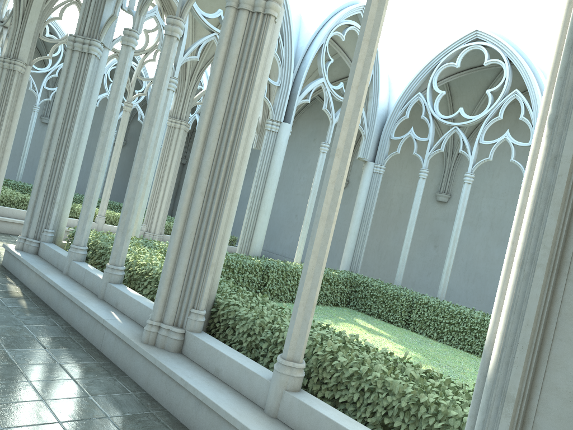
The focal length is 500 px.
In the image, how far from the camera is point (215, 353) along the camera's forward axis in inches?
177

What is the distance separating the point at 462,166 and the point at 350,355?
14032 mm

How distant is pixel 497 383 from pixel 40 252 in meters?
7.57

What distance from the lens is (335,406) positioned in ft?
13.7

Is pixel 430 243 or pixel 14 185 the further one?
pixel 14 185

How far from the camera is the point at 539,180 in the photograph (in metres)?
2.70

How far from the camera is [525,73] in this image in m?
11.6

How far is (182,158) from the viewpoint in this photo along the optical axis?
29.5 meters

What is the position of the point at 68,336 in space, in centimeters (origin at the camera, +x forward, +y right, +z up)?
(567, -249, -138)

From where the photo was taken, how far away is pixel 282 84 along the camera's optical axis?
1144cm

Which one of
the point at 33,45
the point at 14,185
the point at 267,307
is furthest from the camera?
the point at 14,185

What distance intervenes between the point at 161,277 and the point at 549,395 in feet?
11.8

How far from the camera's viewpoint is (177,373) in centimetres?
429

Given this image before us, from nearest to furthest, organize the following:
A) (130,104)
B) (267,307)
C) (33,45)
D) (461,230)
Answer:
(267,307)
(33,45)
(130,104)
(461,230)

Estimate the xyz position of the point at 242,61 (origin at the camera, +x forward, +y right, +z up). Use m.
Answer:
(4.98, -0.45, 1.53)

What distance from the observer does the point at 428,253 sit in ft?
56.6

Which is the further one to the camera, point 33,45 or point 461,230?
point 461,230

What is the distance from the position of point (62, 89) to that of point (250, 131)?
15.6 feet

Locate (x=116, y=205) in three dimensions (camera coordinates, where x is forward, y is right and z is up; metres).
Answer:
(21.94, -7.51, 0.41)

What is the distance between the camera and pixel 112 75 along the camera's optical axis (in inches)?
1014

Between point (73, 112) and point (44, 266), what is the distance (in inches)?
103

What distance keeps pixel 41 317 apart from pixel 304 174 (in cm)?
1688

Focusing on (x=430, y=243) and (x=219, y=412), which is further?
(x=430, y=243)
